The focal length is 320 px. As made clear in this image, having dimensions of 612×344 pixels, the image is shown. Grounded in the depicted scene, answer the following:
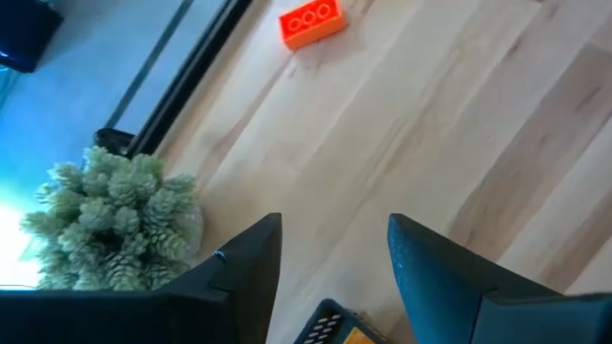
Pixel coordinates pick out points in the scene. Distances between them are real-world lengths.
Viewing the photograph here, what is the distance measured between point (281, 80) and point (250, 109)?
48 millimetres

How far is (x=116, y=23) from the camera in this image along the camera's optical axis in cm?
194.1

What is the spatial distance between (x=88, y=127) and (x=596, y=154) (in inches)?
87.90

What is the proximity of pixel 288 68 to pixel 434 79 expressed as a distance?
0.151 m

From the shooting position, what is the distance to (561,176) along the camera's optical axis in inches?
9.21

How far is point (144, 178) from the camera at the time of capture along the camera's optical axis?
266 mm

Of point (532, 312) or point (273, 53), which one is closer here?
point (532, 312)

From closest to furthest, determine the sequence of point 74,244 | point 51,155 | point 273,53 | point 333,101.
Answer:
point 74,244 → point 333,101 → point 273,53 → point 51,155

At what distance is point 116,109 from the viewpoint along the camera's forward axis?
1.802 meters

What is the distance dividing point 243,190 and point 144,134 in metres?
0.161

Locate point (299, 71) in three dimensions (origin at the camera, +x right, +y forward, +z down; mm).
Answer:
(-7, 342, -107)

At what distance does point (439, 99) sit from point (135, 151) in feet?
1.166

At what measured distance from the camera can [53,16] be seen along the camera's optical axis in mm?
2221

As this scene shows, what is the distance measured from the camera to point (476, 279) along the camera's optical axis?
0.064 m

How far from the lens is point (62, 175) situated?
0.262 m

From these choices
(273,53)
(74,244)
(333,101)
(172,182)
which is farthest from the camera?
(273,53)

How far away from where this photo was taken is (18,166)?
209.1cm

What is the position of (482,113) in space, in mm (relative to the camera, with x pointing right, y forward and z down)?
(147, 264, -49)

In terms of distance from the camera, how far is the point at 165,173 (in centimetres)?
39.2

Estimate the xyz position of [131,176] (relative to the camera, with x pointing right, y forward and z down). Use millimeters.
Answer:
(-142, 262, 4)

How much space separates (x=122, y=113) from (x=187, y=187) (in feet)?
5.824

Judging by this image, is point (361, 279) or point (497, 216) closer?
point (497, 216)

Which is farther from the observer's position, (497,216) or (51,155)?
(51,155)
